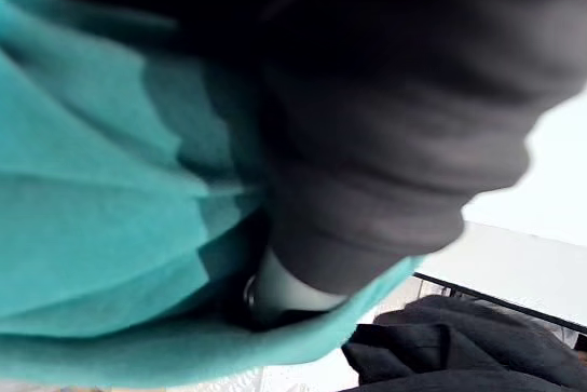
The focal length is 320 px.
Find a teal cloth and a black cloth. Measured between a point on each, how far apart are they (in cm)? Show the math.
Teal cloth: pixel (93, 191), depth: about 8.0 cm
Black cloth: pixel (410, 67), depth: about 5.4 cm
Gap across the image: about 7.0 cm
Depth gap = 8.0 - 5.4 = 2.6 cm
Total distance = sqrt(gap across the image^2 + depth gap^2) = sqrt(7.0^2 + 2.6^2) = 7.5 cm
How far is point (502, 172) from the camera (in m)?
0.063
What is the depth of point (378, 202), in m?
0.067
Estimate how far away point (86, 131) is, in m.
0.080
